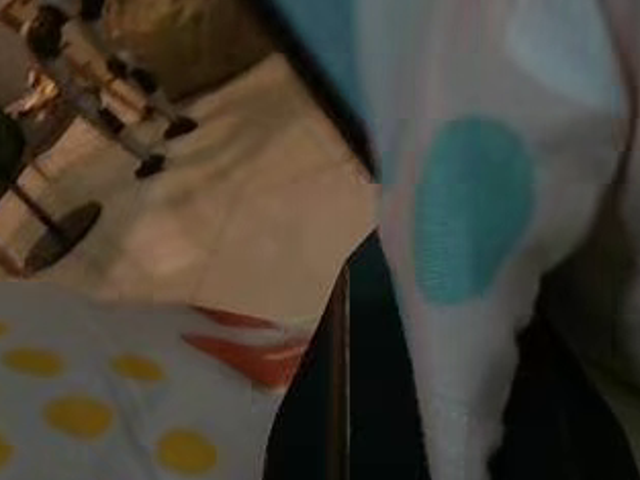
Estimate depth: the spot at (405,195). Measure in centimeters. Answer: 6.8 cm
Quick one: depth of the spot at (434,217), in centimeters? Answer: 6.6 cm
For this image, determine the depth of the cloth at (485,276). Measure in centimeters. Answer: 6.6 cm
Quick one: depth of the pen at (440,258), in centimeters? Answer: pen not visible
